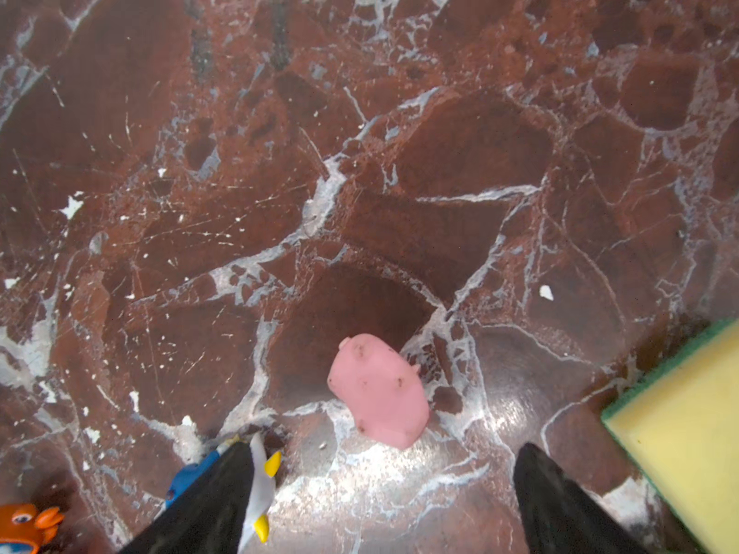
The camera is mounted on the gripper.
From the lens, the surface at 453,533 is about 14.5 centimeters away.
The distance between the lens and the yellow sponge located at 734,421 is 11.5 centimeters.
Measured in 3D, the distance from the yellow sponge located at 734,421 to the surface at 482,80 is 16.8 centimeters.
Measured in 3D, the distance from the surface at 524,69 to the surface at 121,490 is 28.0 centimeters.
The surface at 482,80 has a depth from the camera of 14.9 centimeters.
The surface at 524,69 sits 14.8 centimeters from the camera.
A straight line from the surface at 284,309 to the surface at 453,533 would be 12.8 centimeters long.
